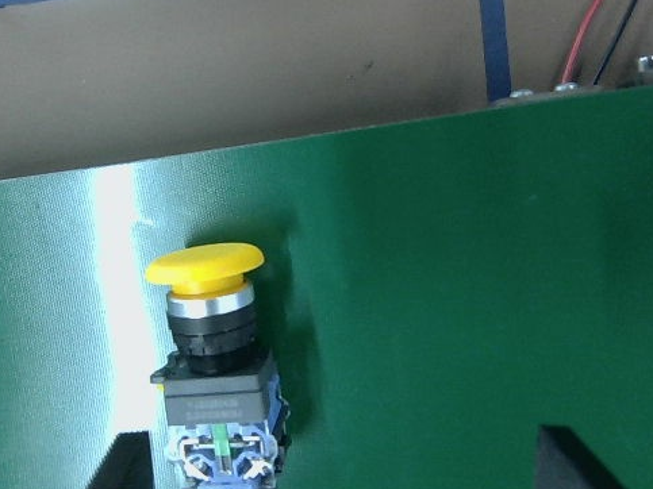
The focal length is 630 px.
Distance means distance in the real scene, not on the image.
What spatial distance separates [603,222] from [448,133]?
0.193 ft

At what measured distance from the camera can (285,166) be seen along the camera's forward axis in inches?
8.54

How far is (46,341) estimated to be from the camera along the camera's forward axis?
0.235 metres

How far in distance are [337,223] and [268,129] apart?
0.287ft

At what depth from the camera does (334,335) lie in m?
0.225

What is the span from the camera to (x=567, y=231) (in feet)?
0.700

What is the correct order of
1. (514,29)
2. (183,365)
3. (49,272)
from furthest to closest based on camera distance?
(514,29) → (49,272) → (183,365)

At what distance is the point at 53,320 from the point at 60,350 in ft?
0.038

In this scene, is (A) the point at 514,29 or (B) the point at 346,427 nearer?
(B) the point at 346,427

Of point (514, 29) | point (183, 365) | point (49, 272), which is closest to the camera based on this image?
point (183, 365)

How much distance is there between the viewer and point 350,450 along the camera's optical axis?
228 millimetres

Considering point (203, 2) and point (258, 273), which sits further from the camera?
point (203, 2)

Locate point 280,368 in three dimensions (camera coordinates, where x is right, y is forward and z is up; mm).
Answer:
(-17, 228, -44)

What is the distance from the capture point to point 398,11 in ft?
0.904

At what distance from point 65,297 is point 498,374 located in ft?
0.521

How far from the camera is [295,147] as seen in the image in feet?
0.707

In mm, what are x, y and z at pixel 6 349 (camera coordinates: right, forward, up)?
(-123, 237, -40)

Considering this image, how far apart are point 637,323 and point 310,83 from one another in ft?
0.535

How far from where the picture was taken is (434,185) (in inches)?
8.44

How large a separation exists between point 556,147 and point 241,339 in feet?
0.398

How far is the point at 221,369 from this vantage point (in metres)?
0.205

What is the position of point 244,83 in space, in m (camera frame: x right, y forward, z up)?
(-0.038, 0.285, 0.074)

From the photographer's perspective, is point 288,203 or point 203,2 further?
point 203,2
